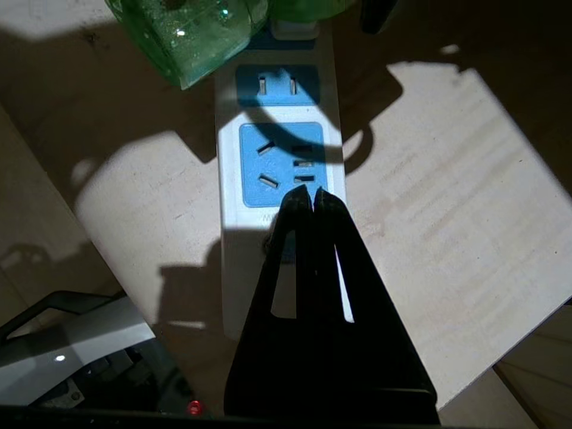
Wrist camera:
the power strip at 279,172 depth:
5.6 inches
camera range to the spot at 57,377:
24.2 inches
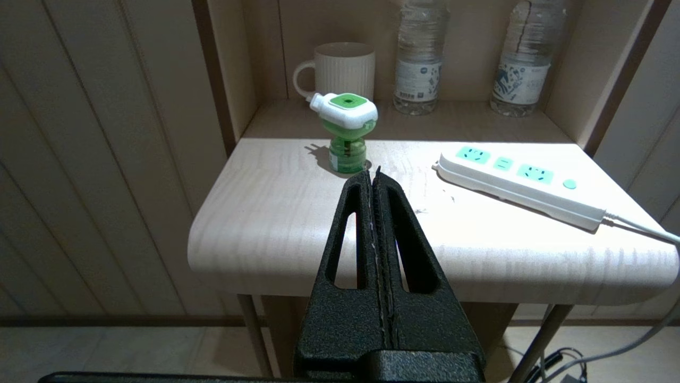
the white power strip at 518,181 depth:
13.7 inches
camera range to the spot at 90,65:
21.6 inches
